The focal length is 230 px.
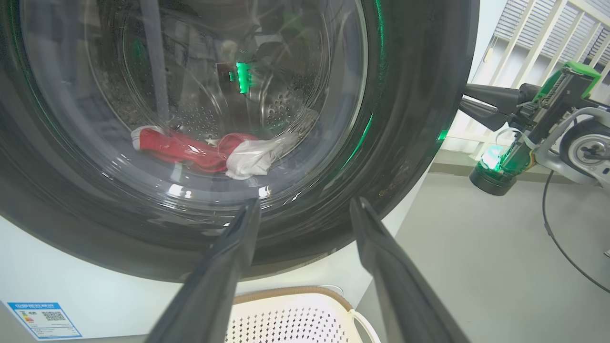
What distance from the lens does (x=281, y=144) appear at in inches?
14.30

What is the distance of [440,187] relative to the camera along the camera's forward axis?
119.6 centimetres

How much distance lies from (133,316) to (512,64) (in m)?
1.825

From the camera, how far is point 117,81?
0.886 feet

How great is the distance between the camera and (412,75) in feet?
0.718

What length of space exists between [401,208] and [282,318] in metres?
0.265

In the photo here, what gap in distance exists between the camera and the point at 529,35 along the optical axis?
112.9 centimetres

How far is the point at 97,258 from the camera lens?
23.8 centimetres

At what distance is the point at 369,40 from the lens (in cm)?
21.6

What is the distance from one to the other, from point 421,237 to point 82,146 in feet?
2.916

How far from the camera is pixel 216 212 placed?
29.4 centimetres

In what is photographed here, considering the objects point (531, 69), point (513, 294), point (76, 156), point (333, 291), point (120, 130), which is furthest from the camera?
point (531, 69)

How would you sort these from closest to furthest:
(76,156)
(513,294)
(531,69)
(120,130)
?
(76,156) < (120,130) < (513,294) < (531,69)

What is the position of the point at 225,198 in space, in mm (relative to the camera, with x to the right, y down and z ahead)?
(-102, 42, 297)

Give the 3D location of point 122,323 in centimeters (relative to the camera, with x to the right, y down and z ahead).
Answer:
(-27.7, 23.9, 33.6)

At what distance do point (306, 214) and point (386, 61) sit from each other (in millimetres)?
193

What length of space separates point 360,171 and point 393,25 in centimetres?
14.9

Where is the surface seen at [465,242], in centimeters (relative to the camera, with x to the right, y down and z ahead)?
(57.0, 27.1, 81.3)

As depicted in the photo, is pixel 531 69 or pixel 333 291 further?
pixel 531 69

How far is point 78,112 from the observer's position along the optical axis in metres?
0.213

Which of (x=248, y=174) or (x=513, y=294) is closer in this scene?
(x=248, y=174)

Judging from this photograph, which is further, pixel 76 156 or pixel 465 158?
pixel 465 158

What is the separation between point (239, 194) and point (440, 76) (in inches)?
10.24
